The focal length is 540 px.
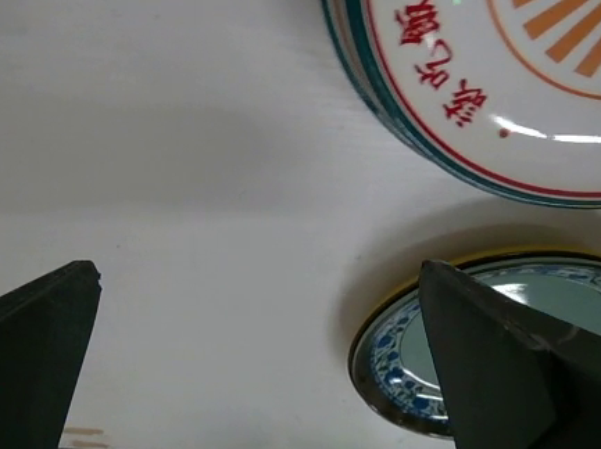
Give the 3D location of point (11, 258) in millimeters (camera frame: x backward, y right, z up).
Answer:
(-247, -135, -16)

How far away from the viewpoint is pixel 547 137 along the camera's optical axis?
0.611ft

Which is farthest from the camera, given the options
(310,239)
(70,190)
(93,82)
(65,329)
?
(310,239)

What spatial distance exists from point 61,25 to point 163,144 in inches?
2.14

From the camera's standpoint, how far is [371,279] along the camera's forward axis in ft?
0.85

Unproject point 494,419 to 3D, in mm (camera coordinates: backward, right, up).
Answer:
(-102, 36, -36)

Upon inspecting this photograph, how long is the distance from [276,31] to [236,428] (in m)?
0.27

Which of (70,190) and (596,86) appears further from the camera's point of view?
(70,190)

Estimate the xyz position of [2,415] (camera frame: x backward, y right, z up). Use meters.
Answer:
(-0.098, -0.056, -0.036)

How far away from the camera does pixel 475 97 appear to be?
17.7 cm

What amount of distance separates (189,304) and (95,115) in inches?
4.34

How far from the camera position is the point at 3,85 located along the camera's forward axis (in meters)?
0.19

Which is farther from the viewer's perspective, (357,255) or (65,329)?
(357,255)

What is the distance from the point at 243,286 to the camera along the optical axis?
0.26 meters

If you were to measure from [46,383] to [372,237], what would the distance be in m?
0.15

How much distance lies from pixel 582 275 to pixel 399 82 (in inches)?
5.24

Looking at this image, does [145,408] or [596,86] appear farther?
[145,408]

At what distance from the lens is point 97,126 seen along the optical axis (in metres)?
0.20

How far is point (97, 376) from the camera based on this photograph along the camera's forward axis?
312mm

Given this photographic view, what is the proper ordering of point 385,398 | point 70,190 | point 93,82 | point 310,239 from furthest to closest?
1. point 385,398
2. point 310,239
3. point 70,190
4. point 93,82

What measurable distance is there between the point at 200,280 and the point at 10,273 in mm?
91

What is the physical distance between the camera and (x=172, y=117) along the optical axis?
7.79 inches

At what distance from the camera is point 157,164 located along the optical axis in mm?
212
